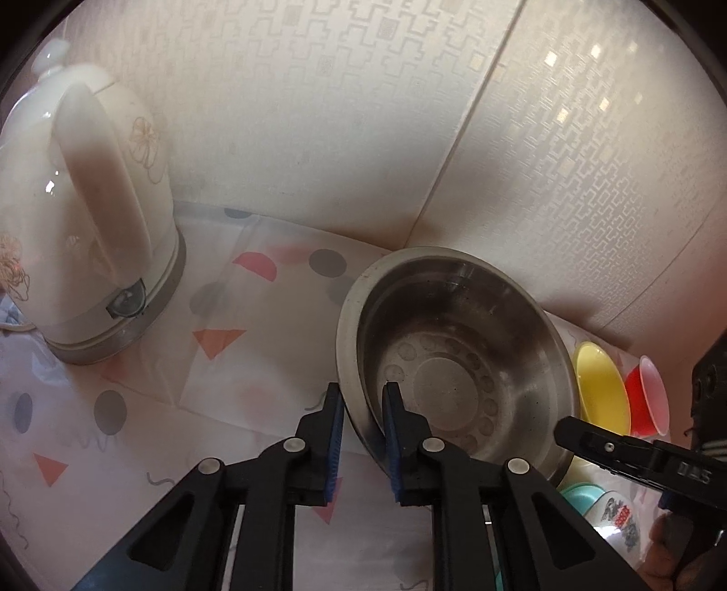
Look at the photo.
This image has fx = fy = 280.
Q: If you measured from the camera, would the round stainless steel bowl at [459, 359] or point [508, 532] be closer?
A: point [508, 532]
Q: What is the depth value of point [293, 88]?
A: The camera is 14.1 cm from point [293, 88].
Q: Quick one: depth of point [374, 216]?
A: I'd say 23.3 cm.
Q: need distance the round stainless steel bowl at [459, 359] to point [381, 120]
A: Approximately 18.6 cm.
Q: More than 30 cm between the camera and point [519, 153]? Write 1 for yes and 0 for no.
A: 0
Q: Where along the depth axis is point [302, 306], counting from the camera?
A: 19.2 cm.
